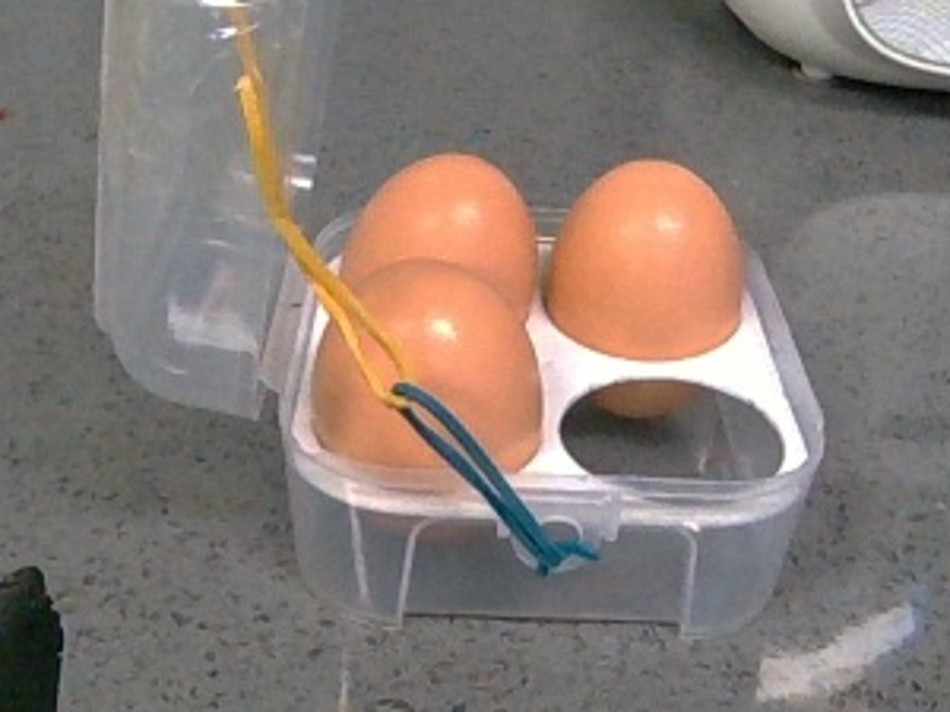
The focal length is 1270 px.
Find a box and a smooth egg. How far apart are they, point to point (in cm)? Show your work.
Box: pixel (685, 504), depth ≈ 21.5 cm
Smooth egg: pixel (451, 207), depth ≈ 25.4 cm
Offset across the image ≈ 6.8 cm
Depth offset = 25.4 − 21.5 = 3.9 cm
Distance = √(offset across the image² + depth offset²) = √(6.8² + 3.9²) = 7.8 cm
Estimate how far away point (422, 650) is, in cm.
23.0
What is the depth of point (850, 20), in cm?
44.0
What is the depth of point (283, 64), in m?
0.166
